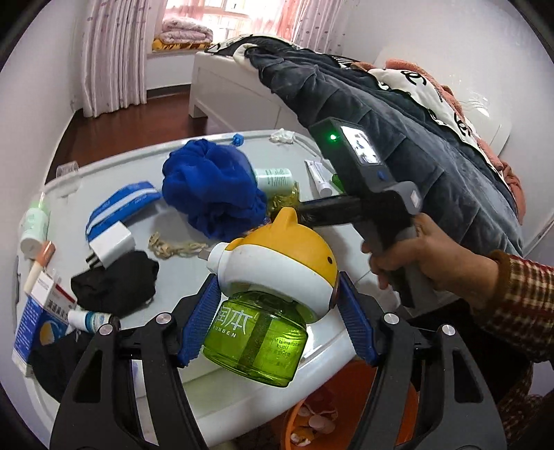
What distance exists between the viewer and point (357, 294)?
95 mm

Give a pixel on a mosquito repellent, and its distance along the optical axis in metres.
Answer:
[274, 277], 0.091 metres

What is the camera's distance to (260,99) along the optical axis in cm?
67.3

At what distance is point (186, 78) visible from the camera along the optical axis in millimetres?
1481

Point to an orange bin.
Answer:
(350, 412)

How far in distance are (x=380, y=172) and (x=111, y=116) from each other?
186.2 centimetres

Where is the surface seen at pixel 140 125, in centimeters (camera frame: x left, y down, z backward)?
(91.8, -66.2, -108.8)

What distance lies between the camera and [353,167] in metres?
0.167

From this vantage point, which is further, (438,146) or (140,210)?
(438,146)

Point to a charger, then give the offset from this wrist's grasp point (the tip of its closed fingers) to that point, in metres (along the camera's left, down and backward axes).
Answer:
(111, 242), offset (0.190, -0.015, -0.057)

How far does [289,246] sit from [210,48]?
49.76 inches

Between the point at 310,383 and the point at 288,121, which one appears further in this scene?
the point at 288,121

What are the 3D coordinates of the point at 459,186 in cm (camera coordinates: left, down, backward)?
(-36.9, -7.9, -31.2)

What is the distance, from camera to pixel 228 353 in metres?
0.082

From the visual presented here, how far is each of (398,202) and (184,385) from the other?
23.9 centimetres

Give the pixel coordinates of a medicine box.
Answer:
(42, 312)

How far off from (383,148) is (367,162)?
11.70 inches

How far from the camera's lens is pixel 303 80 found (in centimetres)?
48.6

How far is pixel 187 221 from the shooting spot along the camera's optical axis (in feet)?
0.813

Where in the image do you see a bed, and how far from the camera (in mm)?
[433,138], 375 mm

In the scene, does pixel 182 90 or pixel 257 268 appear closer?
pixel 257 268

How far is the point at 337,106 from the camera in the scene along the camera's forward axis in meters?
0.449
